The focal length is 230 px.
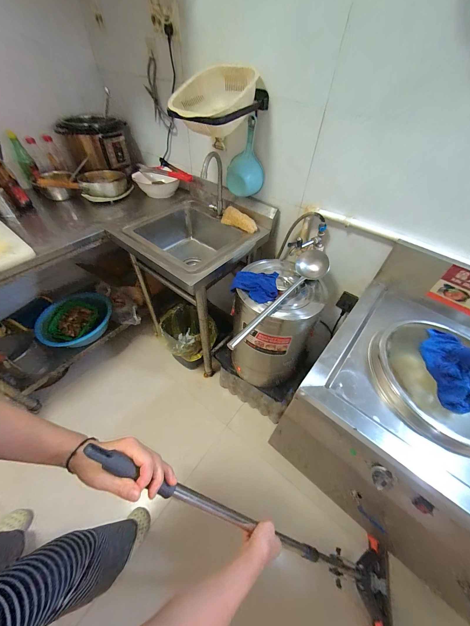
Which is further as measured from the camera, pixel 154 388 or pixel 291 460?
pixel 154 388

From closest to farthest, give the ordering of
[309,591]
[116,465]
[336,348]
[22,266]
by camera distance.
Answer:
[116,465], [336,348], [22,266], [309,591]

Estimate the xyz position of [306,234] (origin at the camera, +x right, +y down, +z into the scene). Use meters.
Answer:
(0.281, -0.309, 0.883)

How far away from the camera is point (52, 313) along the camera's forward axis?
127.8cm

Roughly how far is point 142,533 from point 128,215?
4.165 feet

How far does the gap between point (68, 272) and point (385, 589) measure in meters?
1.962

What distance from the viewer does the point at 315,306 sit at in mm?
807

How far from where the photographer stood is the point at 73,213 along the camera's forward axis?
3.453 ft

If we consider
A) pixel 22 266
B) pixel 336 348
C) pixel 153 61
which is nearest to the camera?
pixel 336 348

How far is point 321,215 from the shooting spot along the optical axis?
0.793 metres

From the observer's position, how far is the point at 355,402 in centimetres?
51.9

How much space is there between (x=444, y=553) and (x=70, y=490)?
131.8cm

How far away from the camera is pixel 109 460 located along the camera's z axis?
31.7cm

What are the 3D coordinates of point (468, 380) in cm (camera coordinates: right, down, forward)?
(48.6, 13.7, 46.9)

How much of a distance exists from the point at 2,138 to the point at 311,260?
50.88 inches

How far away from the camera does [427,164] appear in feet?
1.987

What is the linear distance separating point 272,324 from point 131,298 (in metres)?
0.971

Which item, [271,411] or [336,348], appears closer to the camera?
[336,348]

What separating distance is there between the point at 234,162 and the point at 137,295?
0.889 metres

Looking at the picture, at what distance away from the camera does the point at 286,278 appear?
2.834 feet

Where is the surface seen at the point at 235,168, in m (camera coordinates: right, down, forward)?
(0.006, -0.562, 0.879)

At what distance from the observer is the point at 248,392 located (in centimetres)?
114.9

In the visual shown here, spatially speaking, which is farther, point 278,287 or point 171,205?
point 171,205
